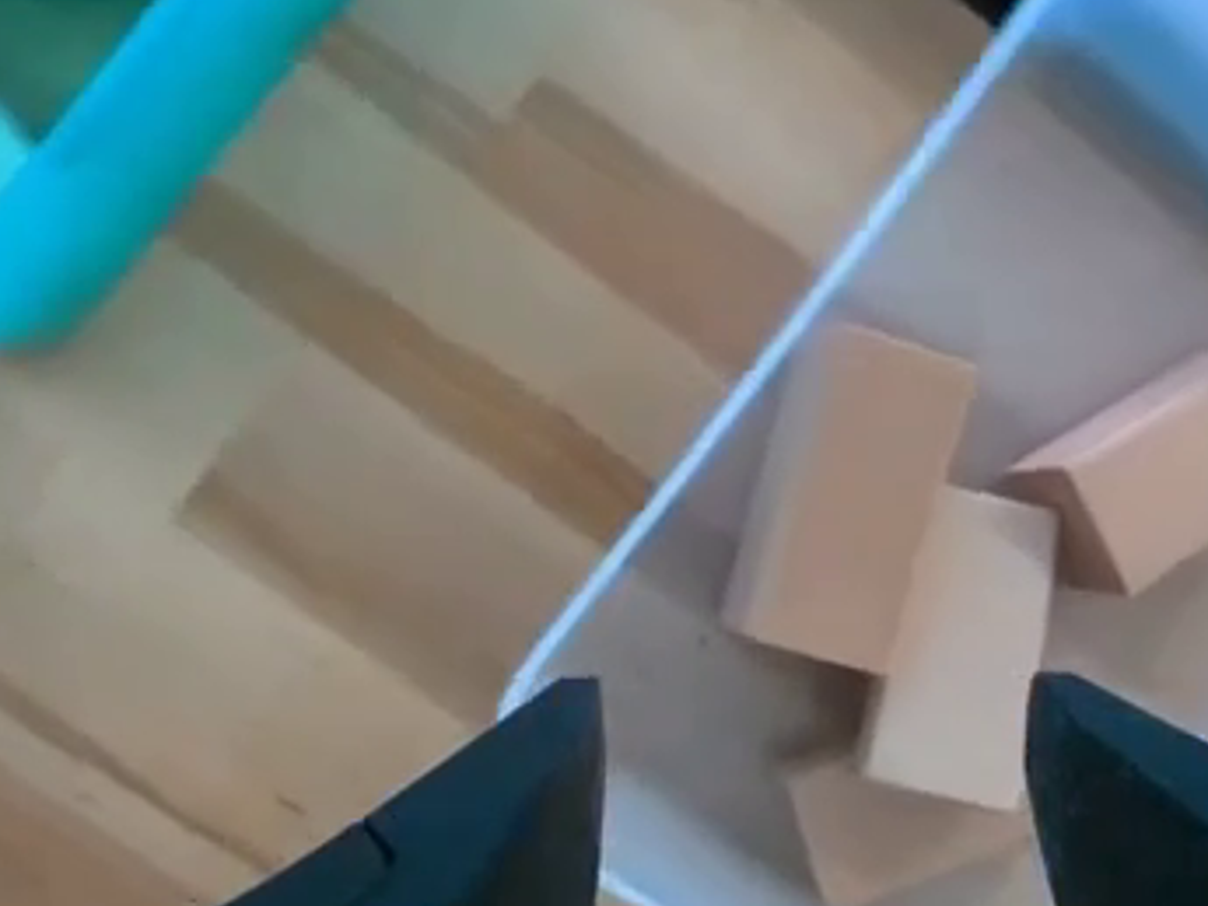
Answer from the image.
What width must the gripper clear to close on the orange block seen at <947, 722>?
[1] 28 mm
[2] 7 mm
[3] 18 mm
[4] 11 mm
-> [1]
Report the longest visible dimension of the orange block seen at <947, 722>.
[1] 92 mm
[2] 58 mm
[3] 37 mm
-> [2]
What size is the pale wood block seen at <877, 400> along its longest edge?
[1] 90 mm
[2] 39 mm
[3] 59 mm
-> [3]
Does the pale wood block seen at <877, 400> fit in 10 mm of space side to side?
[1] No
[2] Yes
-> [1]
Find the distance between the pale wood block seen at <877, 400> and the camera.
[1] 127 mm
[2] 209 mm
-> [2]
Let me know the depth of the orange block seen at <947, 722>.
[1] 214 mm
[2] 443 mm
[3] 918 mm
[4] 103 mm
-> [1]
